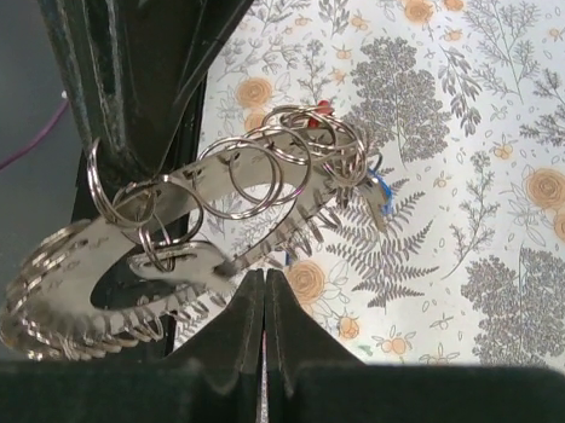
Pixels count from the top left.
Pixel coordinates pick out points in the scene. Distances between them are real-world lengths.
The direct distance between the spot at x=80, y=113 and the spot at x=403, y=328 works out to 36cm.
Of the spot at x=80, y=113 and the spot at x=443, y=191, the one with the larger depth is the spot at x=443, y=191.
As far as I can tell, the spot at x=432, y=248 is 43cm from the camera.
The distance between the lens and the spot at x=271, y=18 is 55cm.
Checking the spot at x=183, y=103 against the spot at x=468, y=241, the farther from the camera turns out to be the spot at x=468, y=241.
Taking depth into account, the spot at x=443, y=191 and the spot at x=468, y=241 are 5cm apart.
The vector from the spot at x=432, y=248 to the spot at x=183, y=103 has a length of 35cm.
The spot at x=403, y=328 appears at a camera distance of 40cm.
